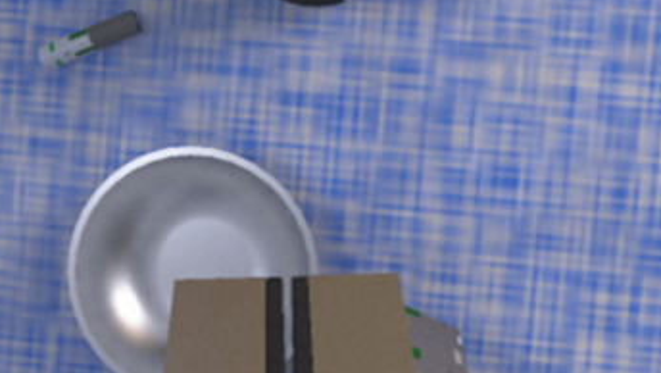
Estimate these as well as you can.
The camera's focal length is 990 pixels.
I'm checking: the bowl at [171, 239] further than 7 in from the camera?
yes
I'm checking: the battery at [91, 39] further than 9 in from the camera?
yes
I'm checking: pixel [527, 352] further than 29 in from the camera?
no
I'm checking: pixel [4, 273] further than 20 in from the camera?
no
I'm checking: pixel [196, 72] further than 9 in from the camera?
yes
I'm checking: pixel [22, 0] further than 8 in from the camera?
yes
